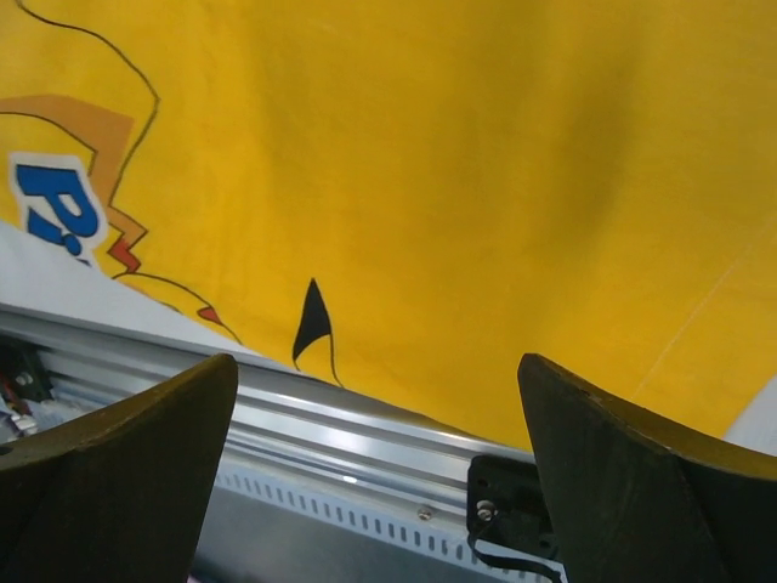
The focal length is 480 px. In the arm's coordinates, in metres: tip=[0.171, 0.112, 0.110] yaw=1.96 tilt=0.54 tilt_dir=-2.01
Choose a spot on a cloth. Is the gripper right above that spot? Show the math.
Cloth: pixel (403, 197)
Going straight down, the gripper lands at: (456, 249)
Offset right in the picture ≈ -0.029 m
Offset up in the picture ≈ 0.023 m
Picture right, in the arm's axes = (cos(yaw), sin(yaw)) = (cos(1.96), sin(1.96)) = (-0.379, 0.925)
Picture up, in the arm's axes = (-sin(yaw), cos(yaw)) = (-0.925, -0.379)
Move = offset right × picture right + offset up × picture up = -0.029 × (-0.379, 0.925) + 0.023 × (-0.925, -0.379) = (-0.010, -0.036) m
Target = tip + move = (0.171, 0.112) + (-0.010, -0.036) = (0.161, 0.076) m
Length of the move = √((-0.010)² + (-0.036)²) = 0.037 m
Lined up (within 0.02 m)? 0.037 ≥ 0.02, so no
